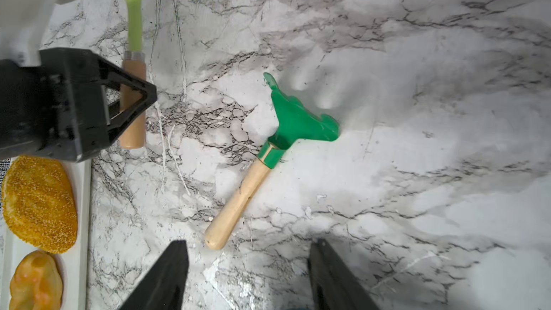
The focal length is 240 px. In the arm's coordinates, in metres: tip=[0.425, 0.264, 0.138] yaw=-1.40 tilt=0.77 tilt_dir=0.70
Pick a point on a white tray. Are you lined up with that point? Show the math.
White tray: pixel (81, 208)
Spot straight below the gripper: (313, 208)
Error right in the image ≈ -0.320 m
Error up in the image ≈ -0.023 m
Image right, in the arm's axes = (cos(yaw), sin(yaw)) = (cos(-1.40), sin(-1.40)) = (0.170, -0.985)
Image up, in the arm's axes = (-sin(yaw), cos(yaw)) = (0.985, 0.170)
Move = error right × image right + error up × image up = -0.320 × (0.170, -0.985) + (-0.023) × (0.985, 0.170) = (-0.077, 0.311) m
Goal = tip + move = (0.425, 0.264) + (-0.077, 0.311) = (0.348, 0.575) m
Distance to move = √((-0.077)² + 0.311²) = 0.320 m
Lined up (within 0.02 m)? 0.320 ≥ 0.02, so no
